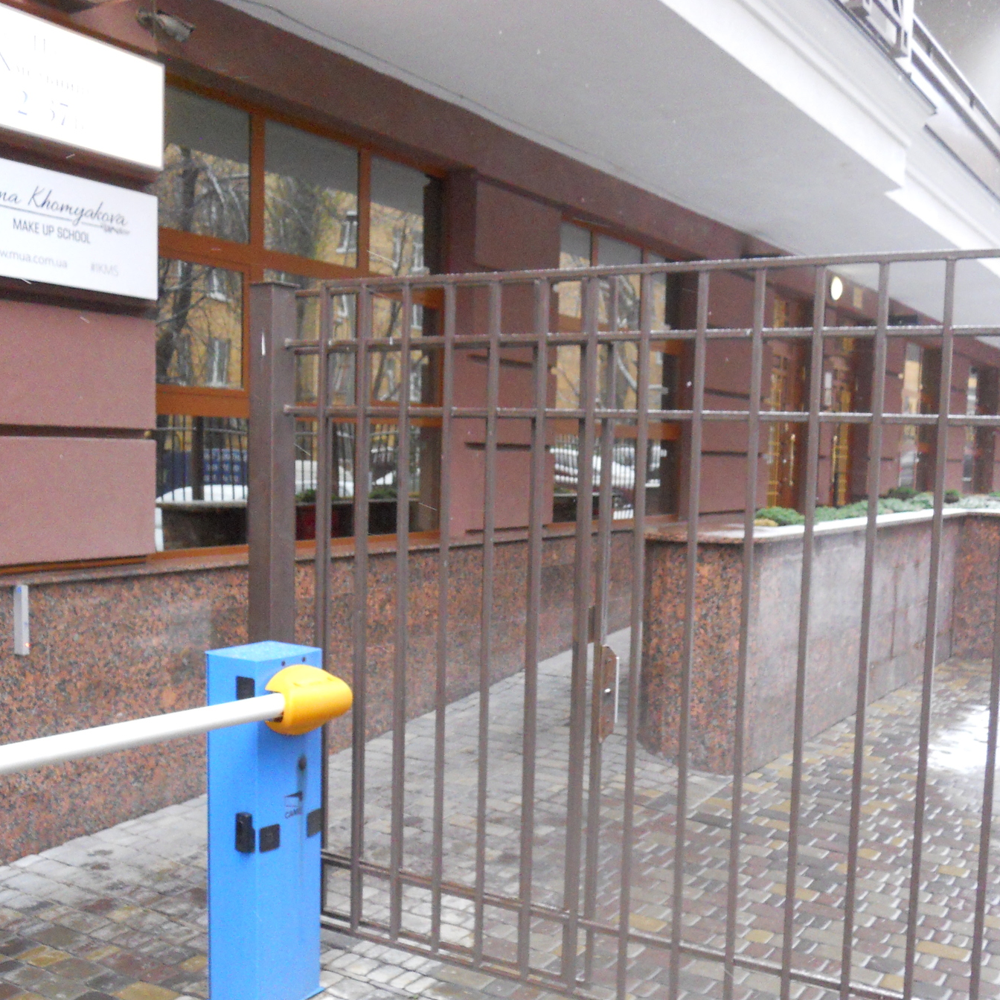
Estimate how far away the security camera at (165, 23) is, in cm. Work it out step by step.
Edges: (136, 15), (192, 34)
Real span ~ 24.0 cm
Span in the image = sqrt((192 - 136)**2 + (34 - 15)**2) = 59 px
Focal length ~ 1230 px
Distance = focal length * real span / span in the image = 1230 * 24.0 / 59 = 500.3 cm
